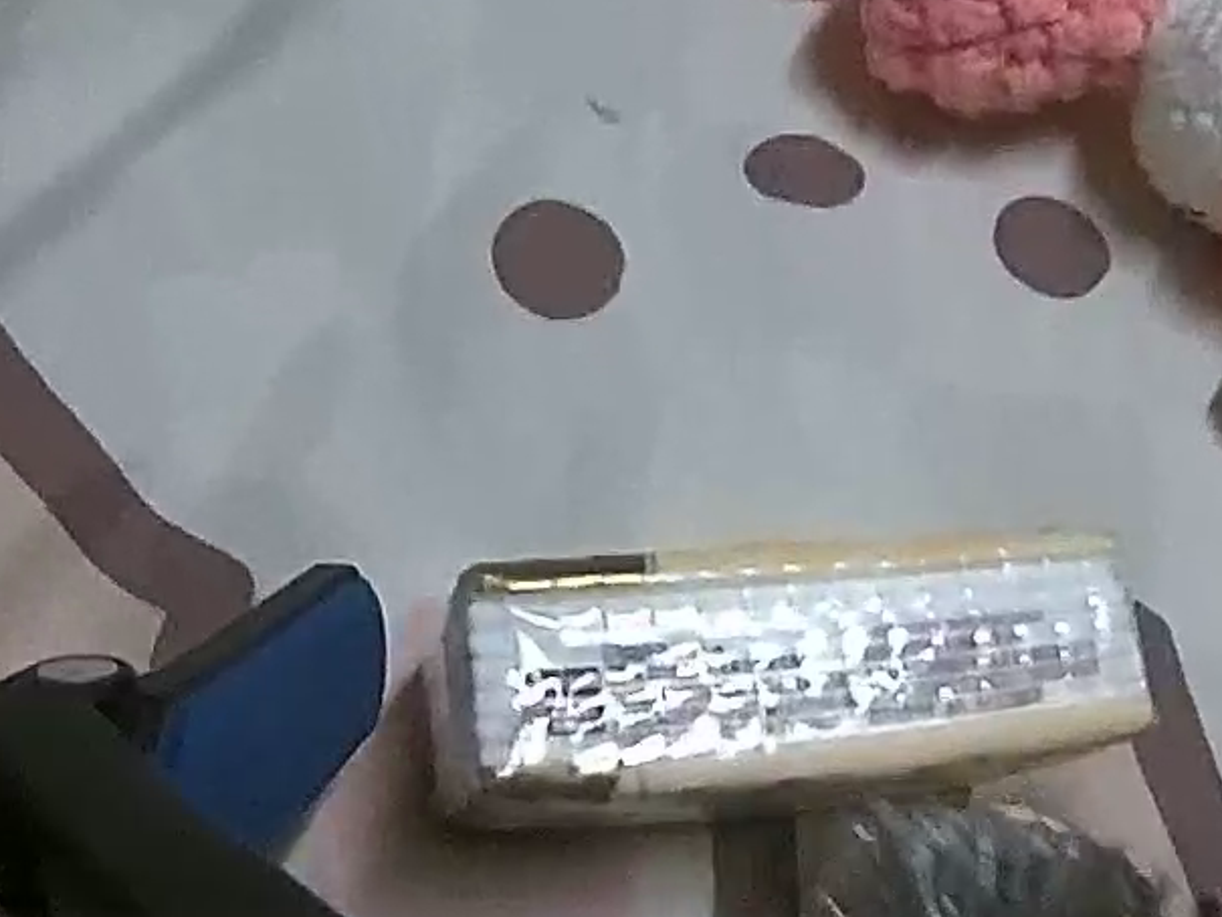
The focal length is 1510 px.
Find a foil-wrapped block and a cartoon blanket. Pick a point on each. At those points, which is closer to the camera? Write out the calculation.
Foil-wrapped block: pixel (653, 681), depth ≈ 14.1 cm
Cartoon blanket: pixel (172, 79), depth ≈ 22.2 cm
Depths: 14.1 < 22.2
Answer: foil-wrapped block
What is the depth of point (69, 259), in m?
0.199
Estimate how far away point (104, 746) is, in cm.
8.5
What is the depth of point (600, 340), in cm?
21.9
